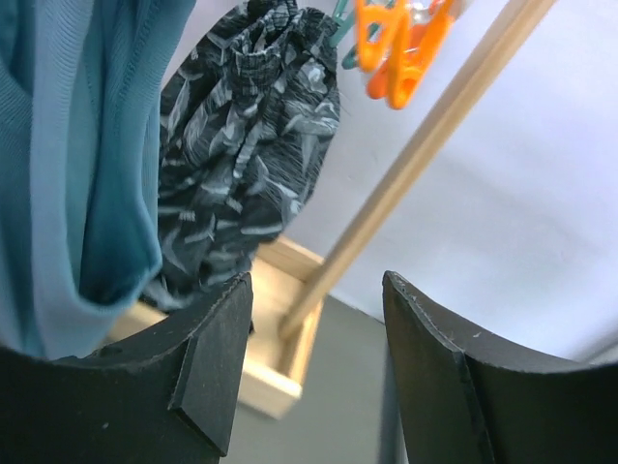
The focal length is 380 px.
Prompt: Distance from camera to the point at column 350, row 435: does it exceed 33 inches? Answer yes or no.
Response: no

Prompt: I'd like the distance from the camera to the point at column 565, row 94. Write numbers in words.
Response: seventeen inches

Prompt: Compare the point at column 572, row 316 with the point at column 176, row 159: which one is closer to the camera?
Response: the point at column 176, row 159

